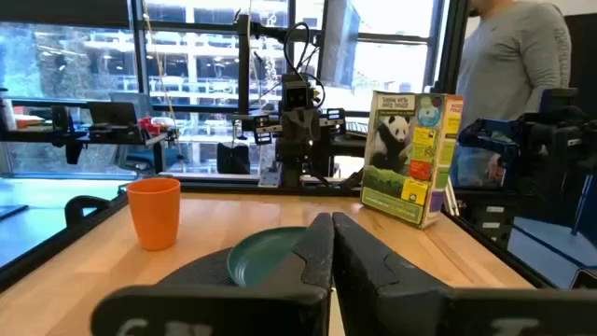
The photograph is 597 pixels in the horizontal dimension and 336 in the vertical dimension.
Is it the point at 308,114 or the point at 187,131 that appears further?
the point at 187,131

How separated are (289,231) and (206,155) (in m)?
3.276

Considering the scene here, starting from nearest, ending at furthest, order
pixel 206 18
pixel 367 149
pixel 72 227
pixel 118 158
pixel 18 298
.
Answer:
pixel 18 298
pixel 72 227
pixel 367 149
pixel 118 158
pixel 206 18

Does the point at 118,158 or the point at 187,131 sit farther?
the point at 187,131

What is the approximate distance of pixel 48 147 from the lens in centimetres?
332.7

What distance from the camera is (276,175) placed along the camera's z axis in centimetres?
81.2

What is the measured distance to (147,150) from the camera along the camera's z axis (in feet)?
8.754

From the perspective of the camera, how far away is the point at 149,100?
132.59 inches

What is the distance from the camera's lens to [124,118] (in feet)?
7.178

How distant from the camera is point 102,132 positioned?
1933 millimetres

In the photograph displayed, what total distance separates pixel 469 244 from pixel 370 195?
21.7 cm

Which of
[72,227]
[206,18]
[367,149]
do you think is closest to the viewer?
[72,227]

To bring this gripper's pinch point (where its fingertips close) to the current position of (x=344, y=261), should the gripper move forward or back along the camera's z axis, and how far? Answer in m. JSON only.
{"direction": "back", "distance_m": 0.028}

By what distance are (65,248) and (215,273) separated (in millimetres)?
258

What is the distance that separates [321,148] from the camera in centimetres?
122.9

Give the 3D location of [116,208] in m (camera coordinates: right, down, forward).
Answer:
(-0.384, 0.077, 0.623)

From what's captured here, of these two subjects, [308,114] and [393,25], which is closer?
[308,114]

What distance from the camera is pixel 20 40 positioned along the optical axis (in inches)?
126.67

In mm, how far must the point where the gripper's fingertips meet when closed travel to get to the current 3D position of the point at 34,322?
400

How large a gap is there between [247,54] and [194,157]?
8.483ft

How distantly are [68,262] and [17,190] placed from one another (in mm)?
3727

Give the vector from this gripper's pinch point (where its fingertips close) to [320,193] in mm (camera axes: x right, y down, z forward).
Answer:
(38, 37, 656)

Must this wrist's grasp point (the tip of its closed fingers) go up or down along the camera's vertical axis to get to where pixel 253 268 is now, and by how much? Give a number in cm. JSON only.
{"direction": "down", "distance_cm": 11.6}

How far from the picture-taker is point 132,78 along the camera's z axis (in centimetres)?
339.9

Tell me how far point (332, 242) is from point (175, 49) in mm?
3832

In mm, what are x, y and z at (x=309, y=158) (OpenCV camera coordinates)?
(20, -33, 757)

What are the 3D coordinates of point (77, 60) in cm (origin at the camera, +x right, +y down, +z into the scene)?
(-247.2, -122.9, 330.7)
